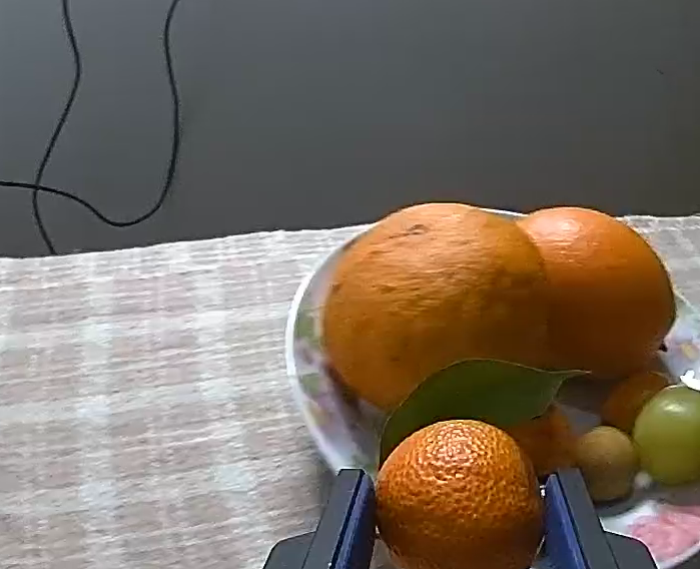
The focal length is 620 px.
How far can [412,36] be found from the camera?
21.33 inches

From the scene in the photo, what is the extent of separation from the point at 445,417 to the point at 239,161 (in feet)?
1.603

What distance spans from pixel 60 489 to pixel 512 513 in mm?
154

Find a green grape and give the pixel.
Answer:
(680, 435)

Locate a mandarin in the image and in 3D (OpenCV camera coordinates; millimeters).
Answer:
[460, 505], at (19, 40, 105)

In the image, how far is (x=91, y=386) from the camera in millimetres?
219

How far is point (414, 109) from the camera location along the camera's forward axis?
1.955 ft

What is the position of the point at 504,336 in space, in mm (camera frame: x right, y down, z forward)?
(43, 14, 167)

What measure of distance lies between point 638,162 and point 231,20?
21.07 inches

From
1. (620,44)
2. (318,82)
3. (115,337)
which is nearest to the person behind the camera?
(115,337)

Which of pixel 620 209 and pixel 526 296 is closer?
pixel 526 296

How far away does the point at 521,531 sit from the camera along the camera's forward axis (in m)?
0.105

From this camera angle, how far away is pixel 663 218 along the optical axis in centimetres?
36.9

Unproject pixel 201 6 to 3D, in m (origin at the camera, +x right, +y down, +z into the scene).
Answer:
(-0.131, -0.230, 0.469)

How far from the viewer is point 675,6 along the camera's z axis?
58.0 centimetres

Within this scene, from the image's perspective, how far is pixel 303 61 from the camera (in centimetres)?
53.3

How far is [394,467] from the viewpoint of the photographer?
116mm

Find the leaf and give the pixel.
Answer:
[473,395]

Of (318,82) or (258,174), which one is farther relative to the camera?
(258,174)

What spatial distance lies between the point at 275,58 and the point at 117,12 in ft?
0.491
